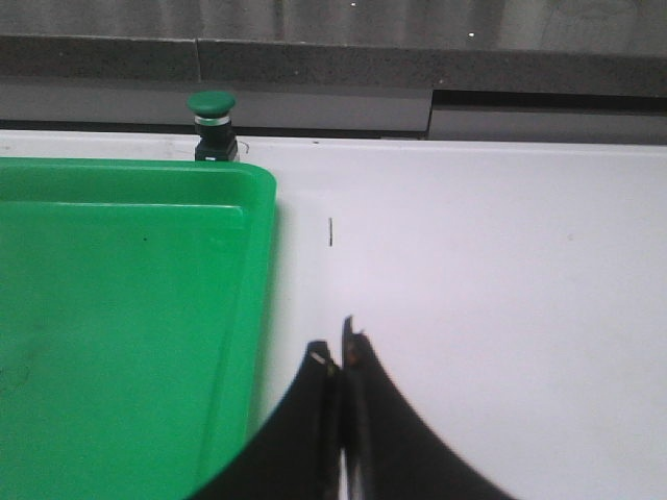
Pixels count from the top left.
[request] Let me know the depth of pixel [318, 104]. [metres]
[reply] 0.514 m
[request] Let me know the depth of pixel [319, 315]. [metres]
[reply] 0.323 m
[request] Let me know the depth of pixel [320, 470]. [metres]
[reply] 0.068 m
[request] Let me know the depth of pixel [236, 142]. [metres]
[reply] 0.436 m
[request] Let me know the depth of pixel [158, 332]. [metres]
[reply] 0.302 m
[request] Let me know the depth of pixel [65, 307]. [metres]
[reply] 0.316 m
